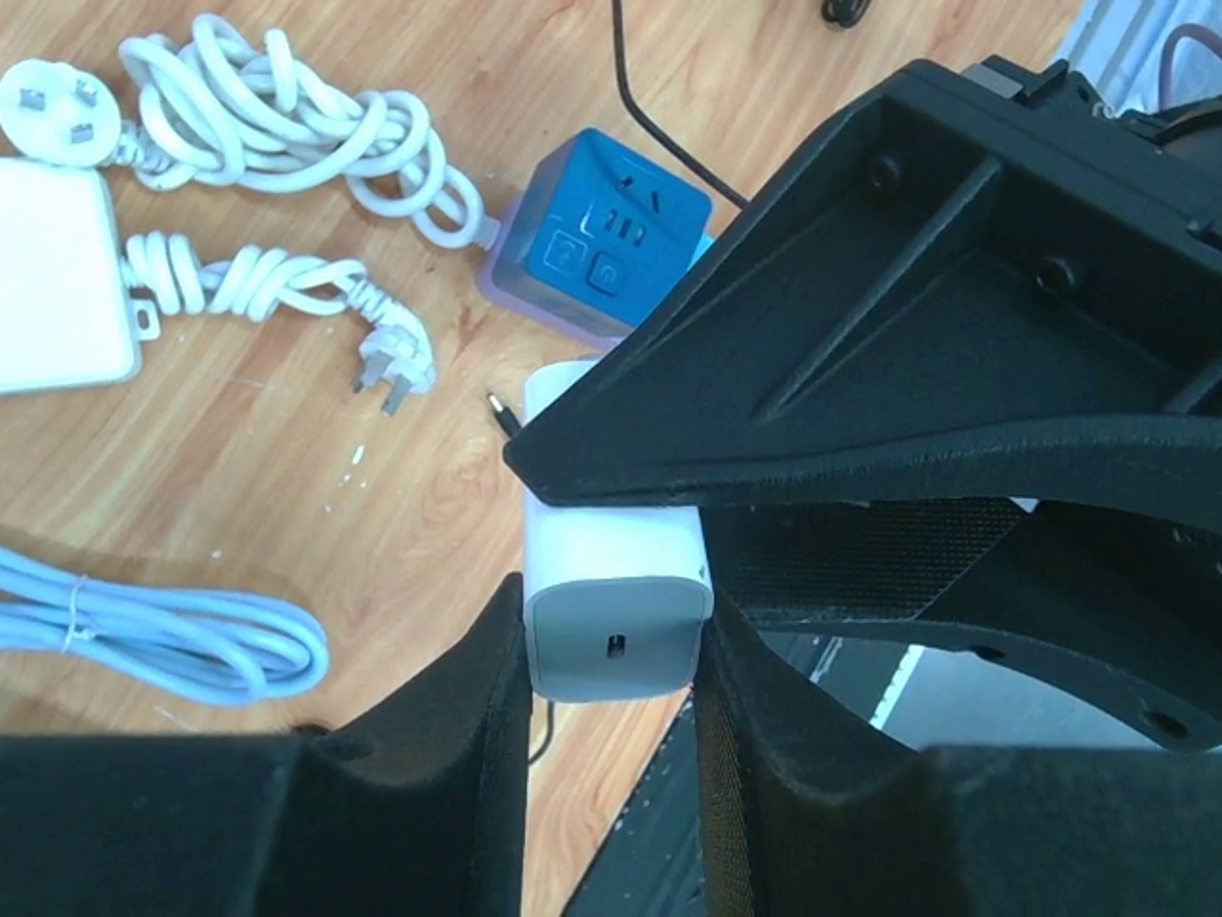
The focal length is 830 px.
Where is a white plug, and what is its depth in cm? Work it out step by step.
Location: (58, 115)
Opposite edges: (47, 160), (70, 67)
Size in pixels = sqrt((70 - 47)^2 + (160 - 67)^2) = 96 px
True size ≈ 3.2 cm
Distance from the camera = focal length * true size / size in pixels = 830 * 3.2 / 96 = 27.7 cm
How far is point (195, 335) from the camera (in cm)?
33.2
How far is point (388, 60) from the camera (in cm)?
35.2
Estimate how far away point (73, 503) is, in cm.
32.0
